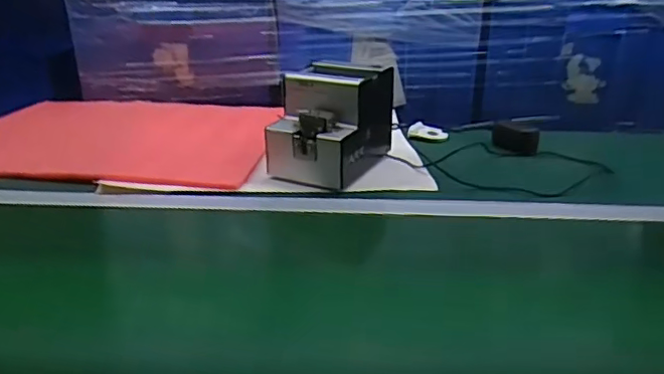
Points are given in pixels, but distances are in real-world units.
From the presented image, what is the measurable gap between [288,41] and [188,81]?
0.729ft

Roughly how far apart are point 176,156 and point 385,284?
1.724ft

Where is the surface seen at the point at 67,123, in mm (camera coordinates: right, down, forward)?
(-469, -113, 1029)

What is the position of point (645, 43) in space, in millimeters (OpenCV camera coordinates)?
(617, -282, 1140)

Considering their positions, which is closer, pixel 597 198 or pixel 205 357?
pixel 597 198

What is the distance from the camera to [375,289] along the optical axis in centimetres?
125.3

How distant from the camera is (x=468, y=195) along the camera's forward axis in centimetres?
83.4

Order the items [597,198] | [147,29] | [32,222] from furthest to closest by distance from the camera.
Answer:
1. [147,29]
2. [32,222]
3. [597,198]

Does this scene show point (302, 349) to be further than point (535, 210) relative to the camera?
Yes

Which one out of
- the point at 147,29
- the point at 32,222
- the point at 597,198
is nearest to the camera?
the point at 597,198

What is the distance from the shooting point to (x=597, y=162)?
2.973 ft

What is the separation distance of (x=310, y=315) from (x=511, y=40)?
70.5 cm

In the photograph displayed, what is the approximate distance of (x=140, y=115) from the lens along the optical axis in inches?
41.49

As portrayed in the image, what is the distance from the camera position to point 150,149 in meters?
1.024

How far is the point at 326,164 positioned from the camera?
81.0 cm

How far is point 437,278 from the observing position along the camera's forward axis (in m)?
1.231

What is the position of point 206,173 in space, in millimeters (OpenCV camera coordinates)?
(-215, -23, 997)

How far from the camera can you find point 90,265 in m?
1.008

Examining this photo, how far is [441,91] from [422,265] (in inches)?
14.55

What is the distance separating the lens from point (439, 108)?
120.3cm

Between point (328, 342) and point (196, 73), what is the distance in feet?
2.063

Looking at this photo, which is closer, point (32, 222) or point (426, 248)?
point (32, 222)

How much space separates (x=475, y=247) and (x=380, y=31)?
1.593 feet
